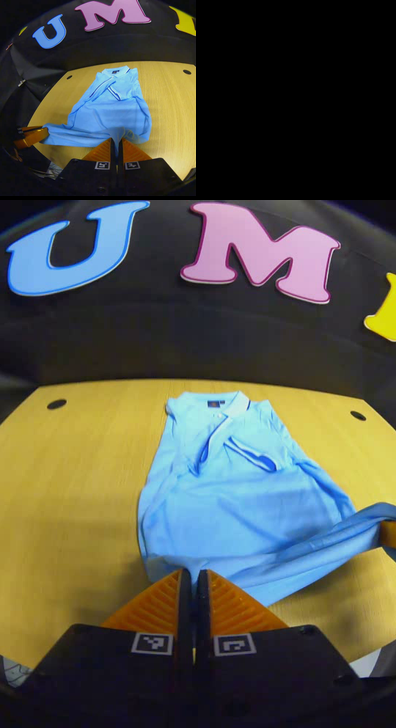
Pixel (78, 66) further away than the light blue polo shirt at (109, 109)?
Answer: Yes.
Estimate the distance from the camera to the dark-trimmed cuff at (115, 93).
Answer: 13.0 inches.
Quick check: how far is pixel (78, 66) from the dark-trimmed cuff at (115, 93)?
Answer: 20.8 inches.
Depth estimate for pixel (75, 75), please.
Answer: 25.5 inches.
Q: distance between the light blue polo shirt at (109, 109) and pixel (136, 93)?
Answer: 4.5 inches.
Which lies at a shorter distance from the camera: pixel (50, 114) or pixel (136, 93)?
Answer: Pixel (136, 93).
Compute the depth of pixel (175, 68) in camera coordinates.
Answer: 13.0 inches.
